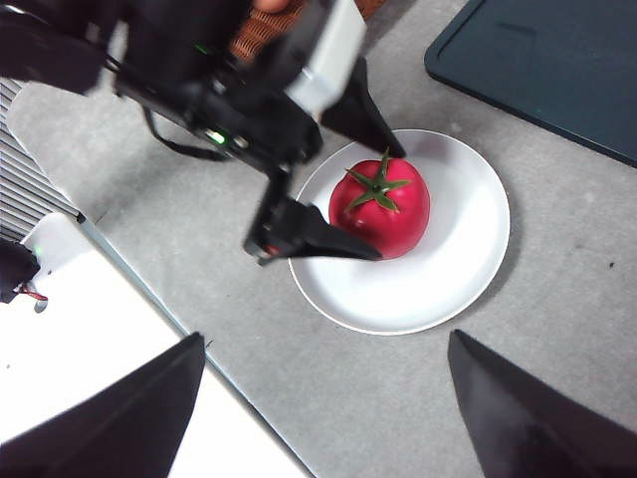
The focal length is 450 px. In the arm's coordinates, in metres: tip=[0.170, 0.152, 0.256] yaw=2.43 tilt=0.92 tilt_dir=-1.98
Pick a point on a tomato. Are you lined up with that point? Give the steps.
Tomato: pixel (379, 210)
Where the gripper would land if lowered vertically: (446, 427)
Gap right in the image ≈ -0.020 m
Gap up in the image ≈ 0.138 m
Image right, in the arm's axes = (cos(yaw), sin(yaw)) = (cos(2.43), sin(2.43)) = (-0.757, 0.653)
Image up, in the arm's axes = (-sin(yaw), cos(yaw)) = (-0.653, -0.757)
Move = gap right · image right + gap up · image up = -0.020 · (-0.757, 0.653) + 0.138 · (-0.653, -0.757) = (-0.075, -0.118) m
Goal = tip + move = (0.170, 0.152) + (-0.075, -0.118) = (0.095, 0.034) m
Length of the move = √((-0.075)² + (-0.118)²) = 0.140 m
Lined up (within 0.02 m)? 0.140 ≥ 0.02, so no
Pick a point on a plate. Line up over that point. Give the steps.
Plate: pixel (457, 270)
Where the gripper would land if lowered vertically: (446, 427)
Gap right in the image ≈ 0.023 m
Gap up in the image ≈ 0.112 m
Image right, in the arm's axes = (cos(yaw), sin(yaw)) = (cos(2.43), sin(2.43)) = (-0.757, 0.653)
Image up, in the arm's axes = (-sin(yaw), cos(yaw)) = (-0.653, -0.757)
Move = gap right · image right + gap up · image up = 0.023 · (-0.757, 0.653) + 0.112 · (-0.653, -0.757) = (-0.091, -0.070) m
Goal = tip + move = (0.170, 0.152) + (-0.091, -0.070) = (0.079, 0.082) m
Length of the move = √((-0.091)² + (-0.070)²) = 0.115 m
Lined up before moving (within 0.02 m)? 0.115 ≥ 0.02, so no
